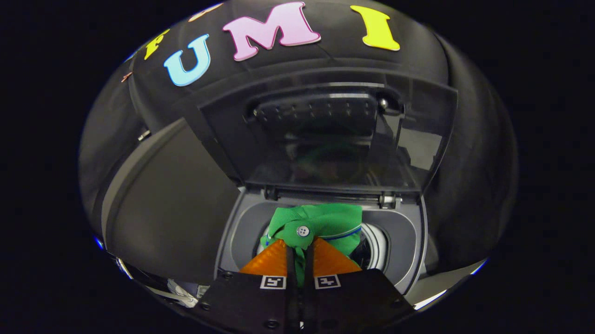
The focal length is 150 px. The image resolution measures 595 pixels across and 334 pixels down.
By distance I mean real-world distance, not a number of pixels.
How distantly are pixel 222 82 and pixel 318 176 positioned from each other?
66.5 cm

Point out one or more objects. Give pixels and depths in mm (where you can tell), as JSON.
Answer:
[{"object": "white button", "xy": [302, 231]}, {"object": "lid hinge", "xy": [388, 200], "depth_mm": 241}, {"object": "grey top-loading washing machine", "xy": [409, 241], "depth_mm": 190}]

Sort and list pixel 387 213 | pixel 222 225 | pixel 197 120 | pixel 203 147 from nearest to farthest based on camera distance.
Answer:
pixel 387 213 < pixel 203 147 < pixel 222 225 < pixel 197 120

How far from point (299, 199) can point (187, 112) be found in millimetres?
870

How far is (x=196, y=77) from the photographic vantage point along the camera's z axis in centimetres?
45.8

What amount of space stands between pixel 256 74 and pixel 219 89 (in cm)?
20.8

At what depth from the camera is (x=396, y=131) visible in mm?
166

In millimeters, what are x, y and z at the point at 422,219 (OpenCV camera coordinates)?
(230, 100, 207)

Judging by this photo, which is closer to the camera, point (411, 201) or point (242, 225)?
point (411, 201)

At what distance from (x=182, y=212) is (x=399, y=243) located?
413mm

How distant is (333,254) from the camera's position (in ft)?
0.318

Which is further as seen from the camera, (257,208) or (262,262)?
(257,208)

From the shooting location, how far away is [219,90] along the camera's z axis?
541 mm

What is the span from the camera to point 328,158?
0.755 ft

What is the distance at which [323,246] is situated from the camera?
11.3cm

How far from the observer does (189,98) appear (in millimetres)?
555

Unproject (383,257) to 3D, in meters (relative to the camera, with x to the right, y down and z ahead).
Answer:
(0.162, 0.190, 0.220)

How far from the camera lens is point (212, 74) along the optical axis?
0.463 m
